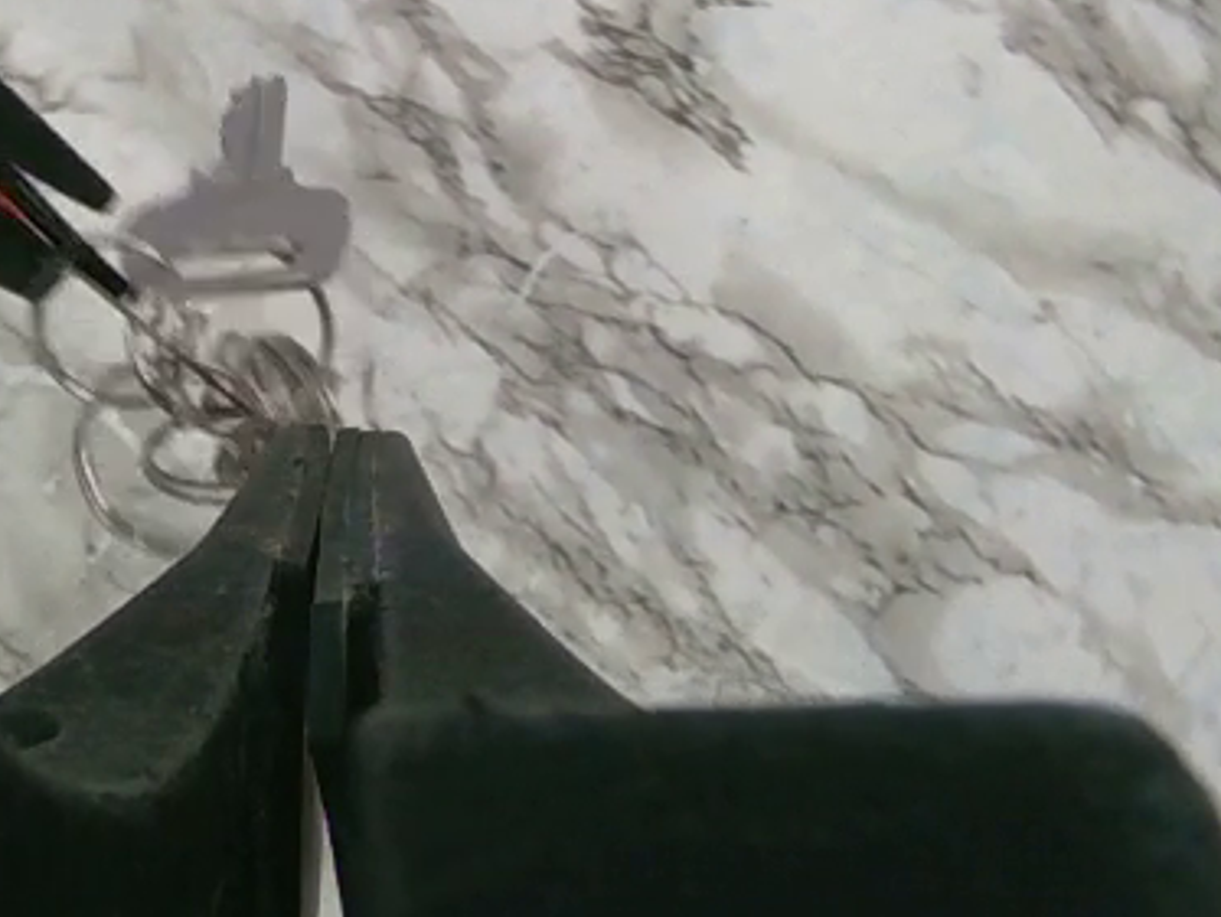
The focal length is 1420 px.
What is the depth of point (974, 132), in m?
0.45
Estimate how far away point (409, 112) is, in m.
0.45
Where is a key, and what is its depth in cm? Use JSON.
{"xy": [246, 213], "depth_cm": 44.1}
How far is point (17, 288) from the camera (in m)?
0.20
